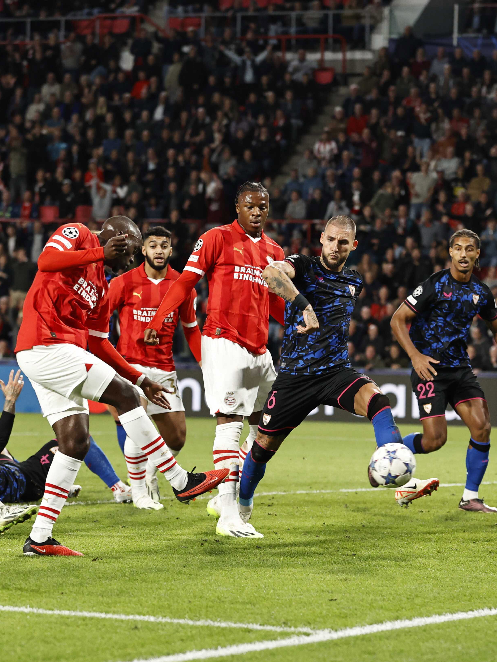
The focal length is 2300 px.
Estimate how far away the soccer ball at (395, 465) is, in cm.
1405.5
